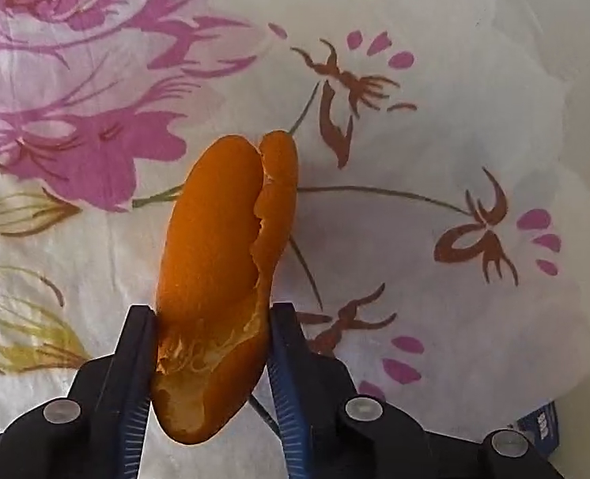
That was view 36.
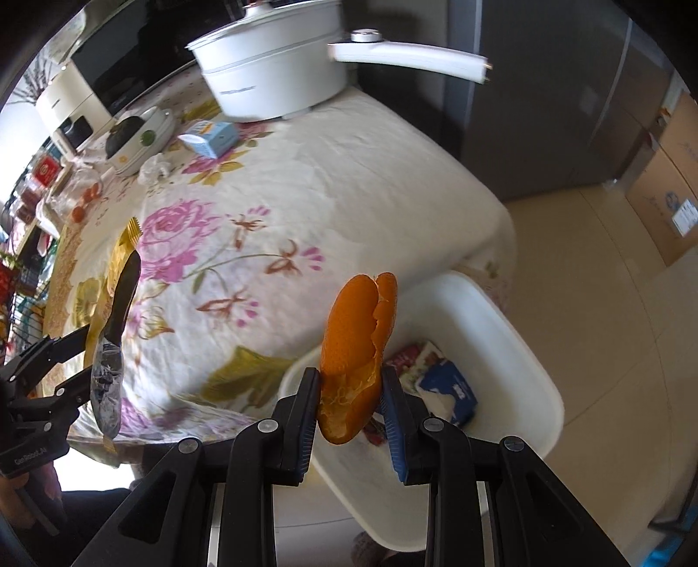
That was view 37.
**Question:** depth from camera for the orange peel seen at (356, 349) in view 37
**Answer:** 11.7 centimeters

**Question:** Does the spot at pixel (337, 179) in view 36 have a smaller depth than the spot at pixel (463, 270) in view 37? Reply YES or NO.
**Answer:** YES

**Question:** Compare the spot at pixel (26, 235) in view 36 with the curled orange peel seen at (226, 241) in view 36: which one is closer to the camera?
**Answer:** The curled orange peel seen at (226, 241) in view 36

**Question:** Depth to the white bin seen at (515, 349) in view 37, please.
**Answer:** 22.0 centimeters

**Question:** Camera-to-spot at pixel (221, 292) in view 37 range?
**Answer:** 21.9 centimeters

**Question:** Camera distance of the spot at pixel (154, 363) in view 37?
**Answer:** 20.3 centimeters

